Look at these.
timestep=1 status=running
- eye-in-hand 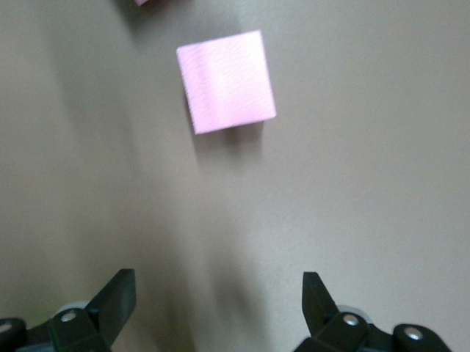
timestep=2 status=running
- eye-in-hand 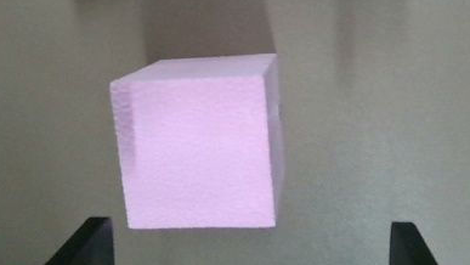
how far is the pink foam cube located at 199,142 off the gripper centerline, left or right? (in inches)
Left by 0.8 inches
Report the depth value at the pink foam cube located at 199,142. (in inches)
7.0 inches
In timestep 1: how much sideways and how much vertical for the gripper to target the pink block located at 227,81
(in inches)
Right by 0.1 inches and up by 5.0 inches
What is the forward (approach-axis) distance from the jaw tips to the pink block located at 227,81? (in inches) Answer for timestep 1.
1.8 inches
